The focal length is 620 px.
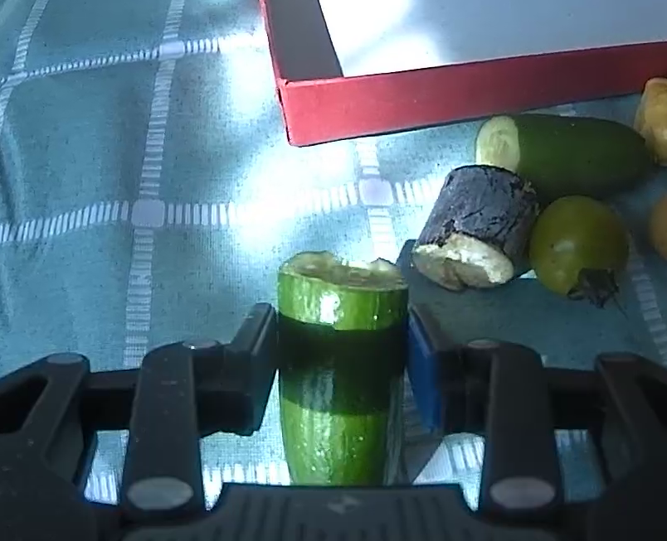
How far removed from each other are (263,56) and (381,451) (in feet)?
0.683

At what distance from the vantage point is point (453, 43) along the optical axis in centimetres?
27.5

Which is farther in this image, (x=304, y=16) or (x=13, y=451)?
(x=304, y=16)

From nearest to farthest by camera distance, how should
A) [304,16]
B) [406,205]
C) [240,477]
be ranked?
[240,477]
[406,205]
[304,16]

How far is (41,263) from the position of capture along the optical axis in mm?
225

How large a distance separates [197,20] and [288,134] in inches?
4.30

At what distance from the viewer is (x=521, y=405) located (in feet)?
0.273

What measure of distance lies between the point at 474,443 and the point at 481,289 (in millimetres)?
56

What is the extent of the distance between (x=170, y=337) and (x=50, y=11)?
23.5 centimetres

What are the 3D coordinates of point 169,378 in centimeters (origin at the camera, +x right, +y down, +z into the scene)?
(-2.5, 1.7, 9.1)

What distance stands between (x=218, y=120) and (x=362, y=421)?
16.8 cm

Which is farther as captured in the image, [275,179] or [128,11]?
[128,11]

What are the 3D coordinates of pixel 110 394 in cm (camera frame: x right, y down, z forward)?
(-3.5, 2.1, 9.3)

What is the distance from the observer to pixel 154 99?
26.8cm

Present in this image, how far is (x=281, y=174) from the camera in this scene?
24.4 cm

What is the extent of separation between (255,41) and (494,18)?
12.1 centimetres

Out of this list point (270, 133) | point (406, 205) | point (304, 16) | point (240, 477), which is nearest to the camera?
point (240, 477)

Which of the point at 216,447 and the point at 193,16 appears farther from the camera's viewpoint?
the point at 193,16

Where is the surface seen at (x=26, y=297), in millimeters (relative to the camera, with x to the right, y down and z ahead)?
(-118, 14, 218)

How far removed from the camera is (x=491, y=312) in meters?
0.208

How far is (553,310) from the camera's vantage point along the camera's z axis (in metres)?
0.206

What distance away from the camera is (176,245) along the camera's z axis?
0.226m

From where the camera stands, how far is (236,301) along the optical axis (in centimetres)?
21.4
